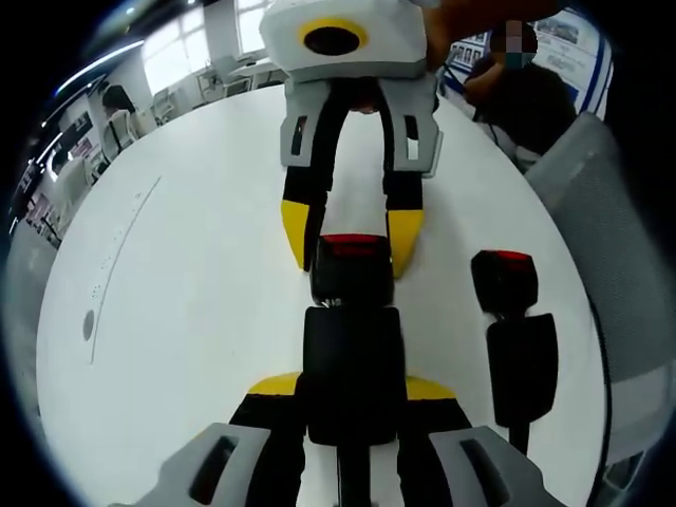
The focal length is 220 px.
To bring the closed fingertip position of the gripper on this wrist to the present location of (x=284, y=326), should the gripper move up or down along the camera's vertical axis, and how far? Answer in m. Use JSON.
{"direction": "up", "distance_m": 0.021}

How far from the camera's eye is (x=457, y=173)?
22.1cm

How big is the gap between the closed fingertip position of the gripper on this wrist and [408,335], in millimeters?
43

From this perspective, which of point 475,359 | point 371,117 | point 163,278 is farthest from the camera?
point 371,117

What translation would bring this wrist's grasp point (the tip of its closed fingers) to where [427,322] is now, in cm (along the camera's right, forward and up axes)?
(4.8, 2.5, 2.4)

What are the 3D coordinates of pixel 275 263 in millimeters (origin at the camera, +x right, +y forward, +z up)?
(-56, 162, 5)

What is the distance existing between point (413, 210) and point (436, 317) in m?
0.073

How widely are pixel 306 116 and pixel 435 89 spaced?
3.11 inches

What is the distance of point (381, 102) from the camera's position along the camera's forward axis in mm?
108

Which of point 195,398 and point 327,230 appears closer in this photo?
point 195,398

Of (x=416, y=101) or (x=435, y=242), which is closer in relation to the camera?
(x=416, y=101)

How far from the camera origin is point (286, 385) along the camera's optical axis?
3.50 inches

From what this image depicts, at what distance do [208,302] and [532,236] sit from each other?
1.028 ft

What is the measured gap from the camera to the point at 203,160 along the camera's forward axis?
0.249 meters

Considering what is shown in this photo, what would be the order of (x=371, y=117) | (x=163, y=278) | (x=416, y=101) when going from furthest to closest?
1. (x=371, y=117)
2. (x=163, y=278)
3. (x=416, y=101)

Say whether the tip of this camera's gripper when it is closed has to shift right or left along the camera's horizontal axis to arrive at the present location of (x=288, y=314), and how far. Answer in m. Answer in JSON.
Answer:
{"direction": "left", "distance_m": 0.044}

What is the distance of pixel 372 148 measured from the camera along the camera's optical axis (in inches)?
9.43

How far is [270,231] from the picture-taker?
17.7 cm

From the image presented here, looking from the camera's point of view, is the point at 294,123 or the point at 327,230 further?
the point at 327,230

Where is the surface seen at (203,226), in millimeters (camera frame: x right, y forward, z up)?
(-143, 183, 43)

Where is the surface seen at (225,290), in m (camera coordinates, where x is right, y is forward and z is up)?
(-0.094, 0.151, -0.016)

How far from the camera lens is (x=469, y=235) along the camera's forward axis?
6.94 inches

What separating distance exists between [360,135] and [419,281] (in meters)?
0.215

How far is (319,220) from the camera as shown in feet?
0.484

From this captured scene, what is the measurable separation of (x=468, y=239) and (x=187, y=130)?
587mm

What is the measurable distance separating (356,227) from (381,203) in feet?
0.122

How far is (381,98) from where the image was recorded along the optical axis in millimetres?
105
